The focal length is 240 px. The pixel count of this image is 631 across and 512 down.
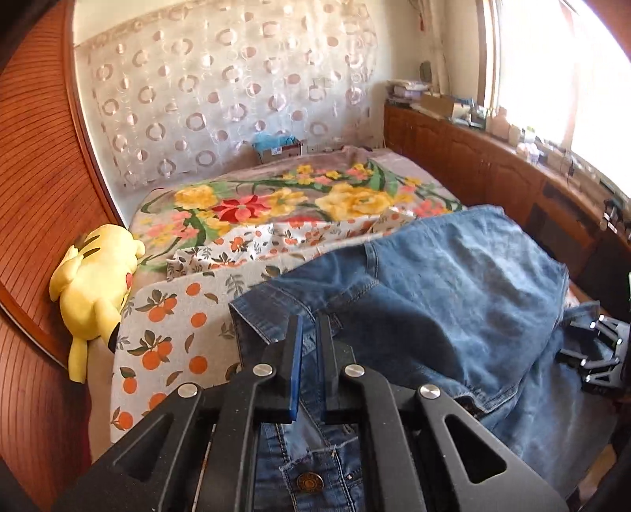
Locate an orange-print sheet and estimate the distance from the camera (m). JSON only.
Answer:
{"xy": [169, 338], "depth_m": 0.228}

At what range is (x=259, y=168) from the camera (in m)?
1.134

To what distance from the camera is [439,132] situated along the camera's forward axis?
1314 millimetres

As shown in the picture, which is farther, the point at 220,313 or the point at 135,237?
the point at 135,237

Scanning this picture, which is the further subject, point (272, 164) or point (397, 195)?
point (272, 164)

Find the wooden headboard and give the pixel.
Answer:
(36, 197)

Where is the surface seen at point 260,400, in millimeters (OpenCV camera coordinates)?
(-15, 42, 65)

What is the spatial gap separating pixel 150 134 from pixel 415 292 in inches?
75.67

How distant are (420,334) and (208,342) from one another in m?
0.202

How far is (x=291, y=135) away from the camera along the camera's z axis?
1710 mm

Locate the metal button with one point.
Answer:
(308, 481)

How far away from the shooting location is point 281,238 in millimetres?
650

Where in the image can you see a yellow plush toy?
[95,291]

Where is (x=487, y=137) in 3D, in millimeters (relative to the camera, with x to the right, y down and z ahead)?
(1093, -774, 1041)

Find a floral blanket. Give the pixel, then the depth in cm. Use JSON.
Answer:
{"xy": [275, 200], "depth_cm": 89.4}

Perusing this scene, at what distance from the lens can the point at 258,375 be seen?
2.82 inches

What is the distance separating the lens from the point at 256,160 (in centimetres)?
175.7

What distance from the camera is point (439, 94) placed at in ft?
4.404

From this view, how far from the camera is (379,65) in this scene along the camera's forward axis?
1.446 meters

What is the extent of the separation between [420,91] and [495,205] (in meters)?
1.089

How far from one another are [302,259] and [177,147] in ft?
5.693
